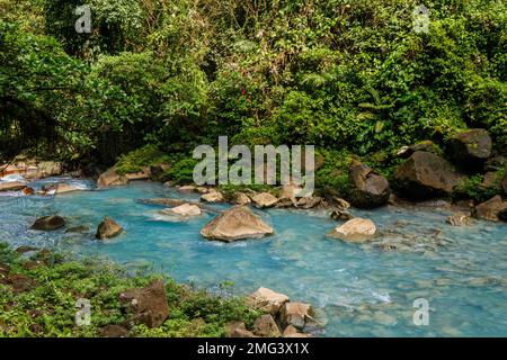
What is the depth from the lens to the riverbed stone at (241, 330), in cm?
560.9
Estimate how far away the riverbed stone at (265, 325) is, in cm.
582.0
